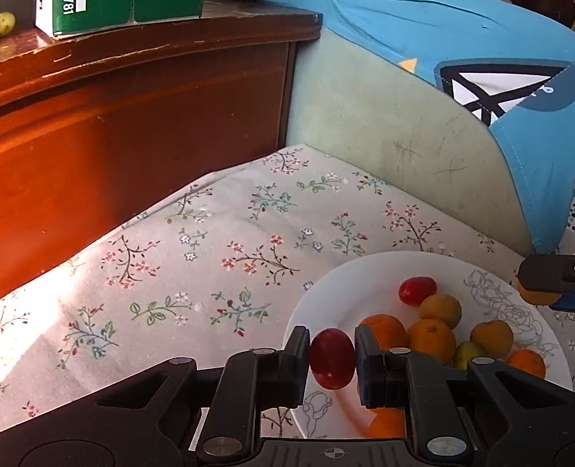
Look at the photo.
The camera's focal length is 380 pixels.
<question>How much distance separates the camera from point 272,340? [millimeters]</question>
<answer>248 mm</answer>
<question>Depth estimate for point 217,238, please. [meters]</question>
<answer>0.316 m</answer>
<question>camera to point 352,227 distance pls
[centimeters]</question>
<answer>33.8 cm</answer>
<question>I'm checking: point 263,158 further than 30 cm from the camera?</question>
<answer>Yes</answer>
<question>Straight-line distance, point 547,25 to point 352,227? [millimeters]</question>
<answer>254 mm</answer>
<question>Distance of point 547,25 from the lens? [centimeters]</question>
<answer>22.9 cm</answer>
